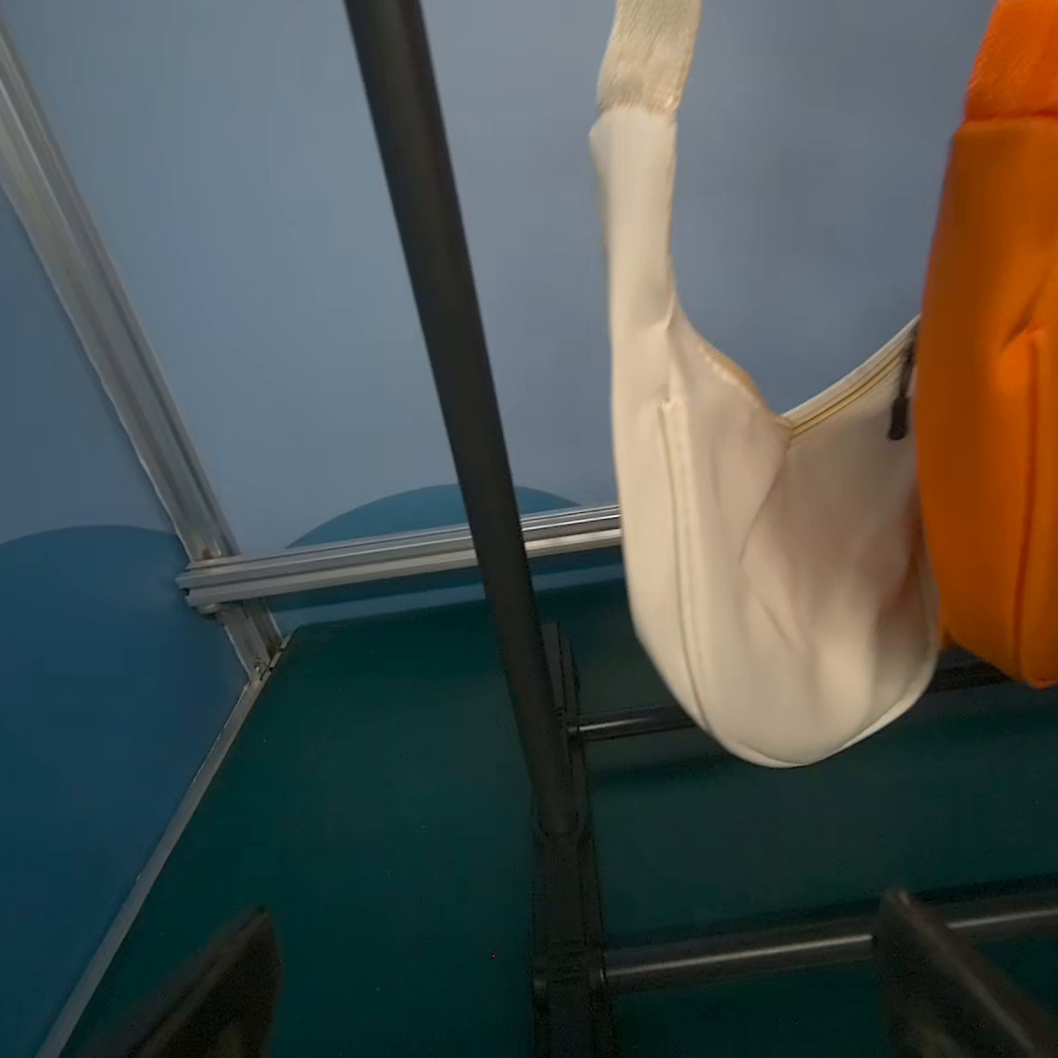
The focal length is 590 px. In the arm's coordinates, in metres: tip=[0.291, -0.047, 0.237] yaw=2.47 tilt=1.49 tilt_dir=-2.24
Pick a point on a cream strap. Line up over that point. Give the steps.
Cream strap: pixel (648, 53)
Where the gripper would land: below the picture
Gap right in the picture ≈ 0.030 m
Gap up in the picture ≈ 0.109 m
Picture right, in the arm's axes = (cos(yaw), sin(yaw)) = (cos(2.47), sin(2.47)) = (-0.783, 0.622)
Picture up, in the arm's axes = (-sin(yaw), cos(yaw)) = (-0.622, -0.783)
Move = gap right · picture right + gap up · picture up = 0.030 · (-0.783, 0.622) + 0.109 · (-0.622, -0.783) = (-0.091, -0.067) m
Target = tip + move = (0.291, -0.047) + (-0.091, -0.067) = (0.200, -0.114) m
Length of the move = √((-0.091)² + (-0.067)²) = 0.113 m
Lined up already (within 0.02 m)? 0.113 ≥ 0.02, so no
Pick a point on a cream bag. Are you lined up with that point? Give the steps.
Cream bag: pixel (784, 604)
Where the gripper would land: below the picture
Gap right in the picture ≈ 0.077 m
Gap up in the picture ≈ 0.129 m
Picture right, in the arm's axes = (cos(yaw), sin(yaw)) = (cos(2.47), sin(2.47)) = (-0.783, 0.622)
Picture up, in the arm's axes = (-sin(yaw), cos(yaw)) = (-0.622, -0.783)
Move = gap right · picture right + gap up · picture up = 0.077 · (-0.783, 0.622) + 0.129 · (-0.622, -0.783) = (-0.141, -0.053) m
Target = tip + move = (0.291, -0.047) + (-0.141, -0.053) = (0.150, -0.100) m
Length of the move = √((-0.141)² + (-0.053)²) = 0.151 m
Lined up (within 0.02 m)? 0.151 ≥ 0.02, so no
